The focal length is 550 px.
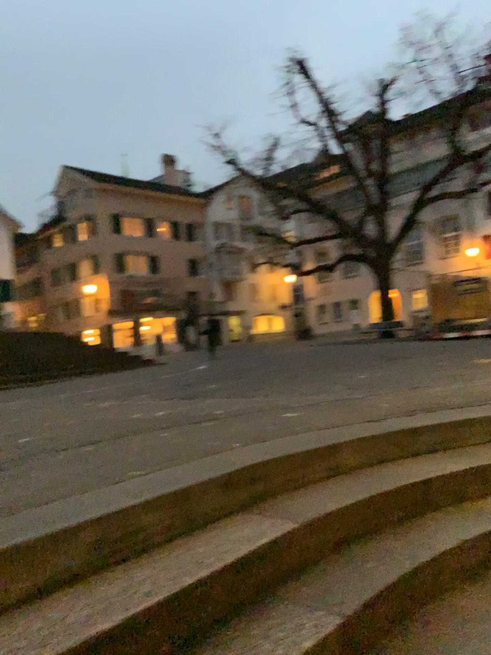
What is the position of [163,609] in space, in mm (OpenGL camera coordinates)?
(-222, -793, -1503)

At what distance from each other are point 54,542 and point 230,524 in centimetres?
68

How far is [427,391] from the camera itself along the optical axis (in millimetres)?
4363

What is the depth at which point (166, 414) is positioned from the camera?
14.8ft

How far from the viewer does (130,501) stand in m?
1.80

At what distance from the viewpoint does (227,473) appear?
2135mm

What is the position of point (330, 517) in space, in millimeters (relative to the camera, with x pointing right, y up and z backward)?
(329, -756, -2102)

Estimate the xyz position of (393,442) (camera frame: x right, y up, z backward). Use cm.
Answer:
(78, -64, -286)

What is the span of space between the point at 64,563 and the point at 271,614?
2.09 ft

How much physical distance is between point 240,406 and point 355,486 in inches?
87.7

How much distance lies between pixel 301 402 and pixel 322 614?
116 inches

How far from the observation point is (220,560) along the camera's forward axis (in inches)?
65.9

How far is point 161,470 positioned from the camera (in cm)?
222

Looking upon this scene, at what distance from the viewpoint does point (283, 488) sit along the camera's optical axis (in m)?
2.40

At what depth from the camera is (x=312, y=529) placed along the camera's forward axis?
6.71ft

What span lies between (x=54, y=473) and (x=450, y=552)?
65.2 inches

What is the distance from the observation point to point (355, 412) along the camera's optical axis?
3.67 m
